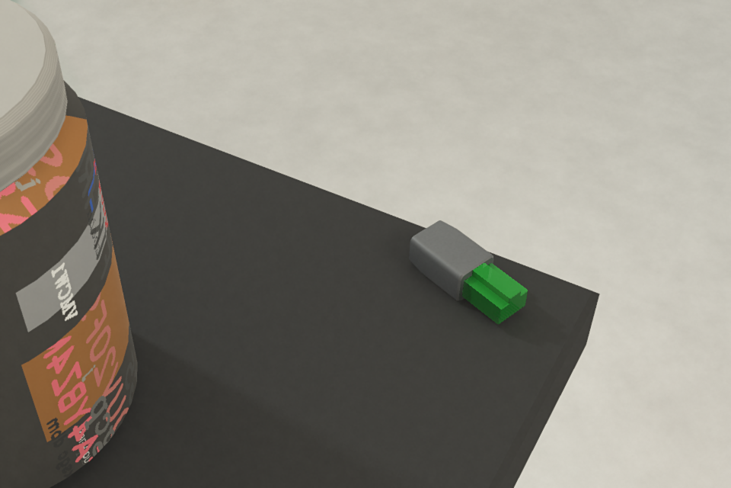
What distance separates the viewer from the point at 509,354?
0.946 feet

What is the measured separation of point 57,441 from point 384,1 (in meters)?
1.810

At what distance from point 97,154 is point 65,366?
0.448ft

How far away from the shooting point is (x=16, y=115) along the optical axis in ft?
0.627

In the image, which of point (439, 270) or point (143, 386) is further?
point (439, 270)

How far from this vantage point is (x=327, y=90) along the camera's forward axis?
1.754 m

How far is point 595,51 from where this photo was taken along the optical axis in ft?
6.103

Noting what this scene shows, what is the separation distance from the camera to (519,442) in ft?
0.881

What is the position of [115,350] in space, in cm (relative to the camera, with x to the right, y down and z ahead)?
(-6.1, 2.6, 24.8)

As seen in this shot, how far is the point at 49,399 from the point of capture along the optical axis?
0.752ft

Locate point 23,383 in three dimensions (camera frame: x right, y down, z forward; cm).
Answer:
(-7.5, 3.0, 22.1)

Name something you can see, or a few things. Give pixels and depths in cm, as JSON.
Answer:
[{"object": "plug", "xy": [466, 271], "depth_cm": 29.6}]

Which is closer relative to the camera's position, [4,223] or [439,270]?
[4,223]

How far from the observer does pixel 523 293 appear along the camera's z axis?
29.3 cm

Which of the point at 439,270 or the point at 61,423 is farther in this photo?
the point at 439,270

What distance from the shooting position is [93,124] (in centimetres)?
36.1

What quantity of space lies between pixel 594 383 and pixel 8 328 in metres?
1.165
